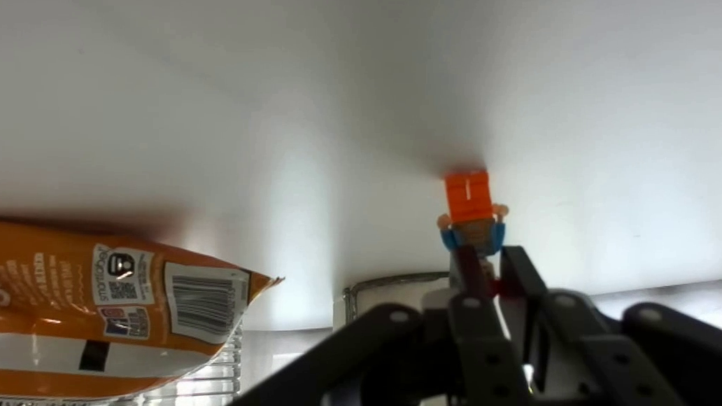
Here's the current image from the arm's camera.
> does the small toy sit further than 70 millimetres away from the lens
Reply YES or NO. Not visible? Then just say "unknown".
YES
